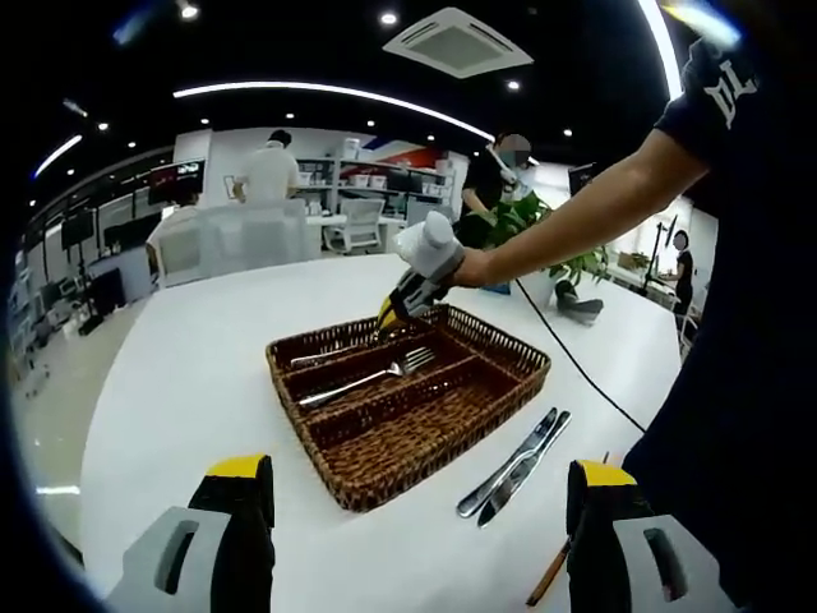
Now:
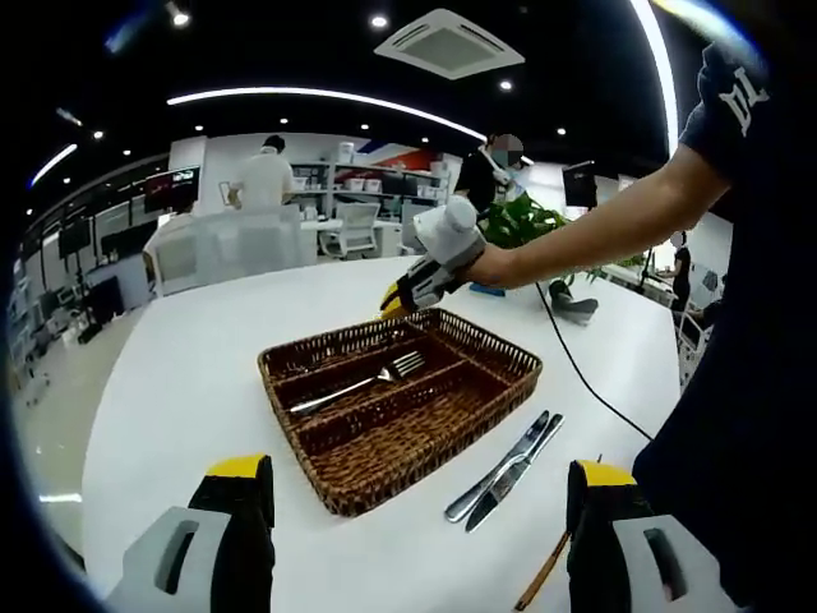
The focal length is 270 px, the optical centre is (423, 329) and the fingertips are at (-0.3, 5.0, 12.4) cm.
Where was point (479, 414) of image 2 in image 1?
[491, 409]
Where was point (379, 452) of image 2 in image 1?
[390, 447]
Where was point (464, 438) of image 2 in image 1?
[475, 433]
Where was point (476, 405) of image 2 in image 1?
[486, 401]
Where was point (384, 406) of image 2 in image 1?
[395, 400]
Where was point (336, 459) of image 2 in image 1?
[346, 453]
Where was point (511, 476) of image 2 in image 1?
[521, 472]
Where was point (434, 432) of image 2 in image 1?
[445, 427]
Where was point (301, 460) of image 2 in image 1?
[312, 453]
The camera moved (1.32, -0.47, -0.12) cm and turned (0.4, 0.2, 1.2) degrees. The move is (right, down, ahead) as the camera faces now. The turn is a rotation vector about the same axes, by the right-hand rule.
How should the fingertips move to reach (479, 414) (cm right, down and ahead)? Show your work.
Same point in image 1: (491, 409)
Lens distortion: small
Without the rotation = (491, 409) rotated by (-0.4, -0.2, -1.2) degrees = (492, 410)
Parallax in x = 492 - 479 = 13 px
Pixels from centre = 492 - 423 = 69 px
Depth = (focal length · move right - pixels from centre · move ahead) / parallax = (270 · 1.32 - 69 · (-0.12)) / 13 = (356.4 - (-8.28)) / 13 = 364.68 / 13 = 28.1 cm
Right of the camera ≈ 6.1 cm
Down from the camera ≈ 9.2 cm
Offset = (right, down, depth) - fingertips = (6.1, 9.2, 28.1) - (-0.3, 5.0, 12.4) = (6.4, 4.2, 15.7) cm
Is that point where the fingertips would close? no
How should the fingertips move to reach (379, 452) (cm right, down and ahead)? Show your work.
Same point in image 1: (390, 447)
Lens distortion: too large to triangulate
Depth ≈ 26.2 cm
Right of the camera ≈ -4.6 cm
Down from the camera ≈ 12.9 cm
Offset = (right, down, depth) - fingertips = (-4.6, 12.9, 26.2) - (-0.3, 5.0, 12.4) = (-4.3, 7.9, 13.8) cm
Is that point where the fingertips would close? no
